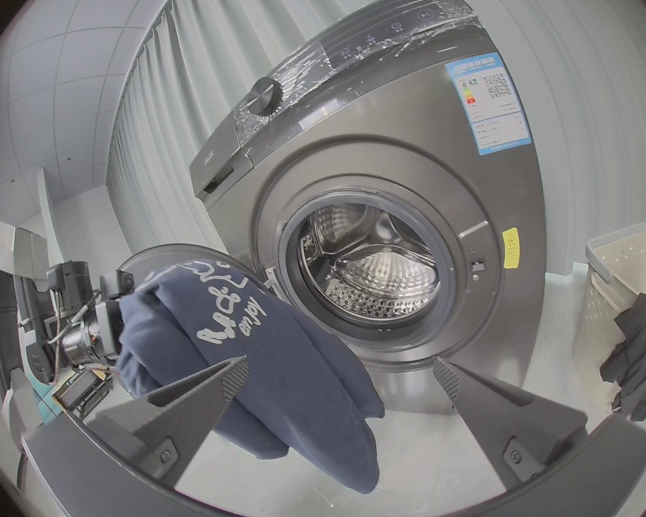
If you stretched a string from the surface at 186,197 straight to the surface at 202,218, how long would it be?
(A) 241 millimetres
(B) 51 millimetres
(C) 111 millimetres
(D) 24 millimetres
A
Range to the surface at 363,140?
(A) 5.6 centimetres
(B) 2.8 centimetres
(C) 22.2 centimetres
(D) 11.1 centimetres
C
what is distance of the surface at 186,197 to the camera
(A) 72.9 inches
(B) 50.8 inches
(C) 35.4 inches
B
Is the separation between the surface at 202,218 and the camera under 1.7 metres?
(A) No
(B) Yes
B
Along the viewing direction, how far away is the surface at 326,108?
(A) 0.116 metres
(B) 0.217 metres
B
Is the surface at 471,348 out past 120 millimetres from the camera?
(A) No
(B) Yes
B
